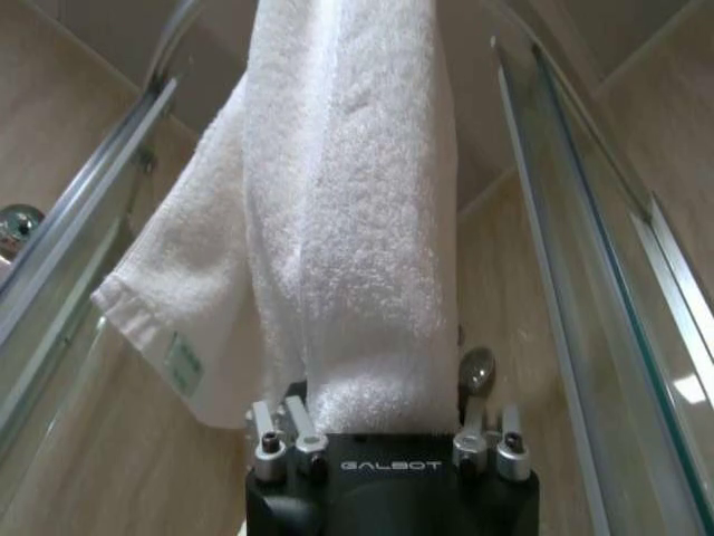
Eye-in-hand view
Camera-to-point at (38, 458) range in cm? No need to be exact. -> 67
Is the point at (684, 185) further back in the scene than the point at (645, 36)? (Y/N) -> N
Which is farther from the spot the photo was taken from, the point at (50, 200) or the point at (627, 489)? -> point at (50, 200)
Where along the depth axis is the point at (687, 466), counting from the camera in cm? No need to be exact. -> 24
